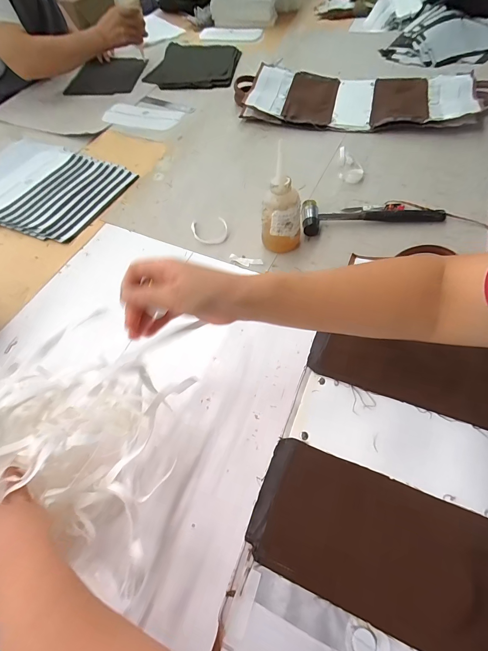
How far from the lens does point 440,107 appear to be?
0.669 metres

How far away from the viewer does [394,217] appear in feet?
1.708

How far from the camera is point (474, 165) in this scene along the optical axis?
0.576 m

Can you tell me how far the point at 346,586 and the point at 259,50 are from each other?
140.0 cm

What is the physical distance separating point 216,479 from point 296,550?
0.106 metres

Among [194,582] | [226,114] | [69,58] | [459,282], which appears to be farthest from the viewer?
[69,58]

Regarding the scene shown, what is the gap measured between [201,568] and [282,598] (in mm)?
81

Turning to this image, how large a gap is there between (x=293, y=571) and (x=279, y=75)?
3.521ft

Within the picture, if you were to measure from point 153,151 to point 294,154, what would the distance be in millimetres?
337

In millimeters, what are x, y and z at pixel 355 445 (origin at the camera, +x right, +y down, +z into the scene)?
(127, 137, 342)

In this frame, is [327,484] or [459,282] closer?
[459,282]

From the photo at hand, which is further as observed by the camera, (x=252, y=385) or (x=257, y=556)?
(x=252, y=385)

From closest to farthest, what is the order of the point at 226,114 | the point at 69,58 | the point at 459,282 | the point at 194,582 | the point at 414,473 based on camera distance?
the point at 459,282 → the point at 194,582 → the point at 414,473 → the point at 226,114 → the point at 69,58

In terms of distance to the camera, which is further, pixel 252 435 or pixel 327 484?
pixel 252 435

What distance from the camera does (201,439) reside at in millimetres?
368

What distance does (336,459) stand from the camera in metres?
0.337

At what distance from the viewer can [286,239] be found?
19.29 inches

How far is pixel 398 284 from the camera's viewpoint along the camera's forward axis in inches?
10.73

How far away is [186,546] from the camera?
1.018ft

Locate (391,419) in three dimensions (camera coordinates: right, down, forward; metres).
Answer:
(0.174, 0.111, 0.352)

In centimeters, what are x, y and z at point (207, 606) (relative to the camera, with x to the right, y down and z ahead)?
(-3.3, 25.8, 27.5)

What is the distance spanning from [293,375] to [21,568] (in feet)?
1.011

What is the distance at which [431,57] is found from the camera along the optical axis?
32.46 inches
